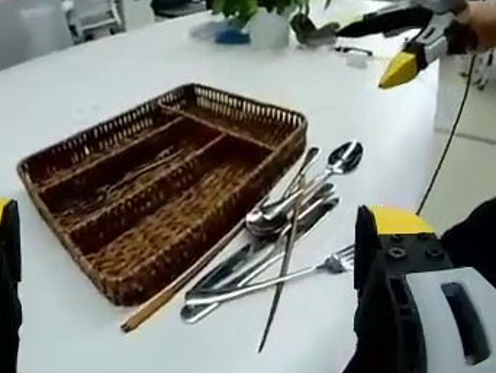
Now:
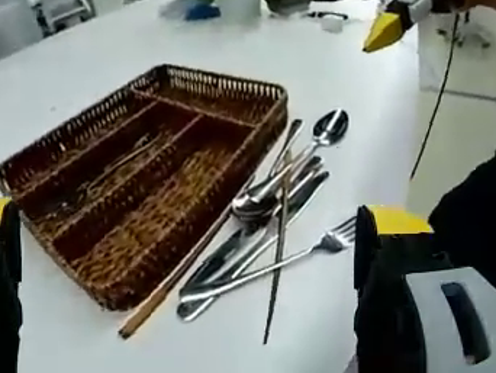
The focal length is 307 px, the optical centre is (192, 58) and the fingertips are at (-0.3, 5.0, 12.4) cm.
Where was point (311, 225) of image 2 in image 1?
[317, 246]
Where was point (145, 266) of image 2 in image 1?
[157, 266]
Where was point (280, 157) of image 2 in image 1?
[295, 180]
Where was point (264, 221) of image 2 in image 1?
[274, 237]
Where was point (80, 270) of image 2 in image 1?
[93, 263]
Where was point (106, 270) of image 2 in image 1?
[117, 267]
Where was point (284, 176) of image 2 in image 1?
[297, 198]
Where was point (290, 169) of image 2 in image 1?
[303, 192]
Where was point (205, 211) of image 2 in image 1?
[218, 222]
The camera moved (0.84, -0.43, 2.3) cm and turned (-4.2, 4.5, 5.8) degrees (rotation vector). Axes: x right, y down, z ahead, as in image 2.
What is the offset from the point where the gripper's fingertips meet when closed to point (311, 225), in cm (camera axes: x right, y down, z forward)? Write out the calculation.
Match in image 1: (317, 246)
Lens distortion: too large to triangulate
Depth ≈ 25.7 cm
Right of the camera ≈ 11.8 cm
Down from the camera ≈ 16.6 cm
From the fingertips = (right, down, depth) - fingertips = (11.8, 16.6, 25.7) - (-0.3, 5.0, 12.4) = (12.1, 11.6, 13.3) cm
Between the fingers? no
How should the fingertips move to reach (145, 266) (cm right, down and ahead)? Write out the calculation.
Match in image 1: (157, 266)
Lens distortion: large, but it mostly cancels out here
Corrected for the turn = (157, 266) rotated by (4.2, -4.5, -5.8) degrees = (154, 240)
Shift in y = 240 - 266 = -26 px
Pixels from centre = 240 - 58 = 182 px
Depth = (focal length * move down - pixels from centre * move ahead) / shift = (307 * (-0.43) - 182 * 2.3) / (-26) = (-132.01 - 418.6) / (-26) = -550.61 / (-26) = 21.2 cm
Right of the camera ≈ -3.9 cm
Down from the camera ≈ 17.4 cm
From the fingertips = (right, down, depth) - fingertips = (-3.9, 17.4, 21.2) - (-0.3, 5.0, 12.4) = (-3.6, 12.4, 8.8) cm
Between the fingers? no
